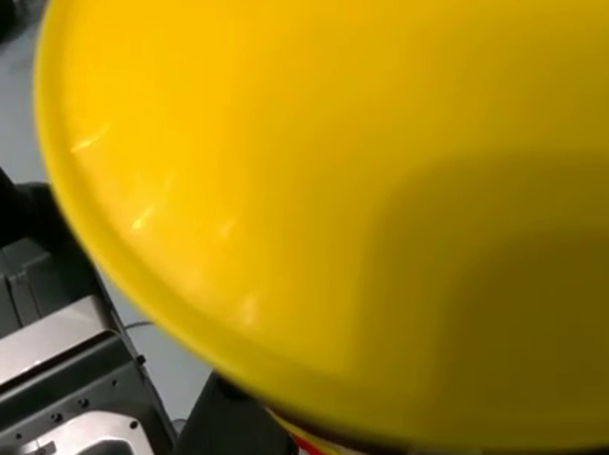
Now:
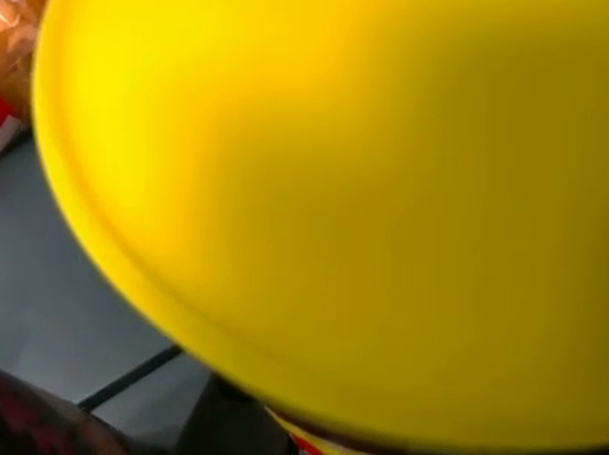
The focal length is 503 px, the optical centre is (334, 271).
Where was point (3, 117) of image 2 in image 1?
out of view
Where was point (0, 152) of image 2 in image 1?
out of view
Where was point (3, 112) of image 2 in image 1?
out of view
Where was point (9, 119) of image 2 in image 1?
out of view
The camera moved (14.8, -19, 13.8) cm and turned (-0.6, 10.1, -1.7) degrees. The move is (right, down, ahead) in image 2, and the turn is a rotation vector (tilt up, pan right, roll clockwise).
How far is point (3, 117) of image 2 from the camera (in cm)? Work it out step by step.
Same point in image 1: out of view, so can't triangulate
Estimated depth: about 29.3 cm
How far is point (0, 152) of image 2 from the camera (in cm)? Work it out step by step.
Same point in image 1: out of view, so can't triangulate
Estimated depth: about 30.8 cm
